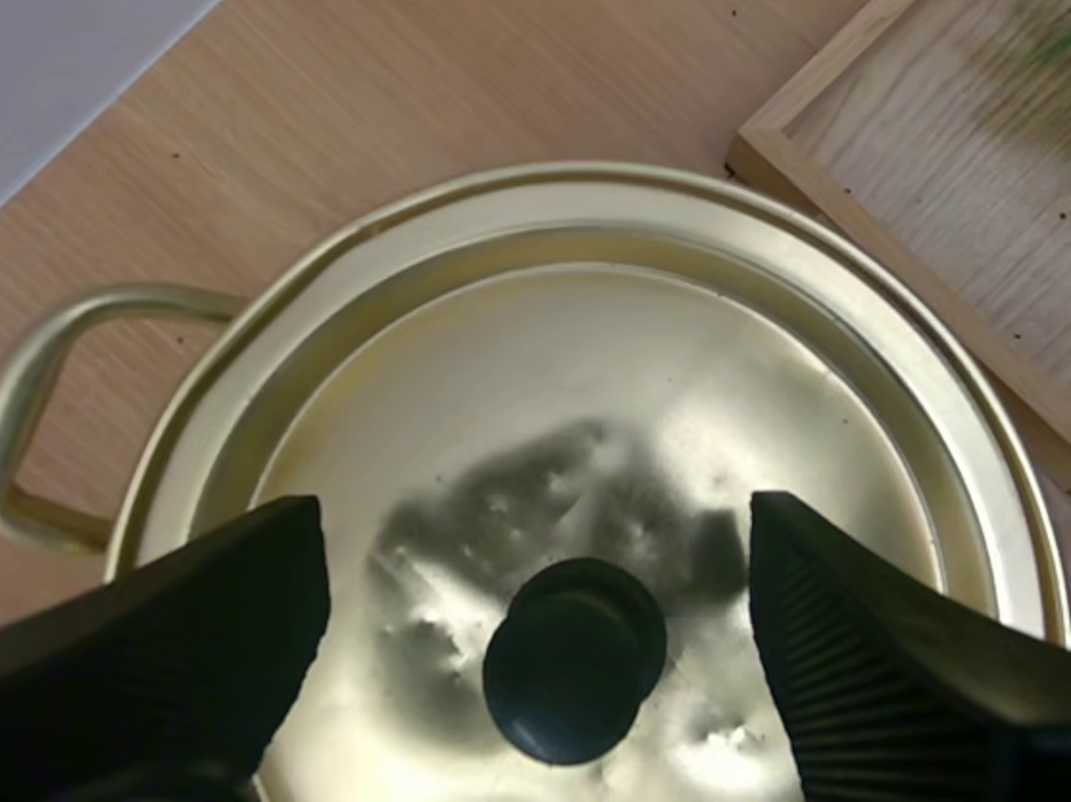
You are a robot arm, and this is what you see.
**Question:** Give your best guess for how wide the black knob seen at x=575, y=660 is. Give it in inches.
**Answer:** around 0.9 in

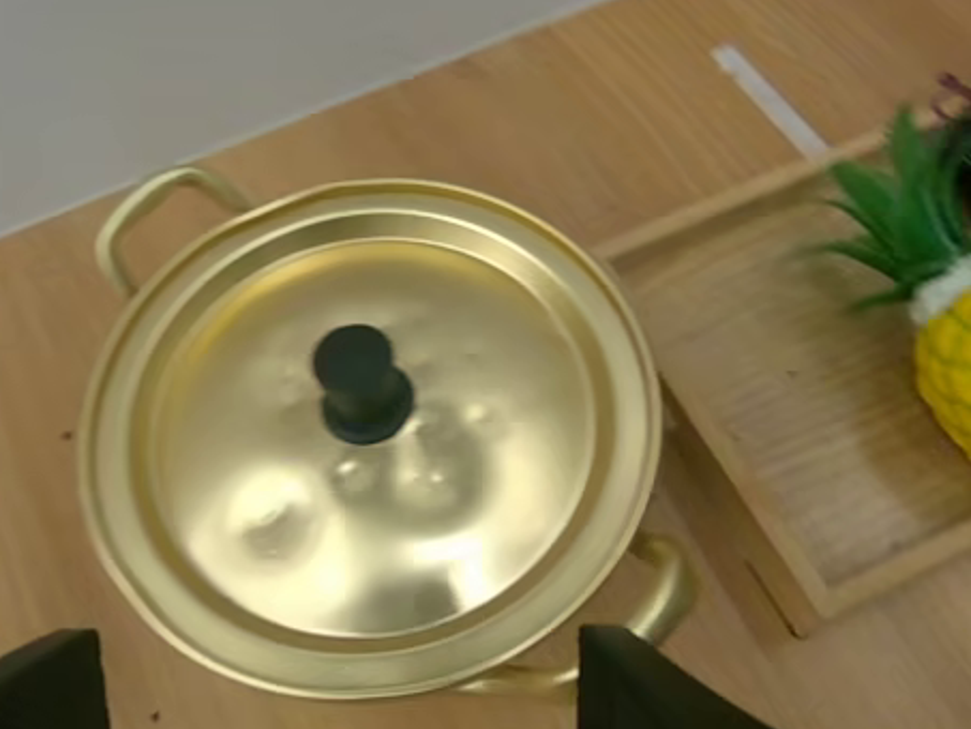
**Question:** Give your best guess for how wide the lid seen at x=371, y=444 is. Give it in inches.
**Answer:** around 6.6 in

